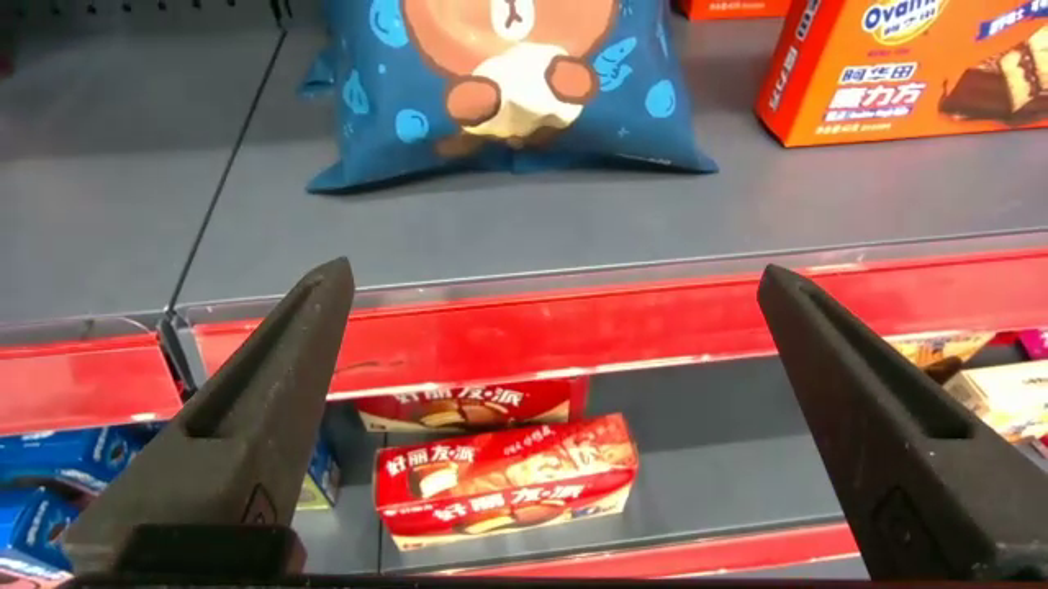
(1) In this picture, how far from the camera is the orange box?
a: 0.15m
b: 0.26m
Solution: b
(2) Estimate the physical length of the red carton from the picture.
a: 0.23m
b: 0.13m
c: 0.70m
d: 0.40m
Solution: a
(3) How far are the orange box and the red carton from each other?
a: 1.80m
b: 0.40m
c: 0.19m
d: 0.85m
Solution: b
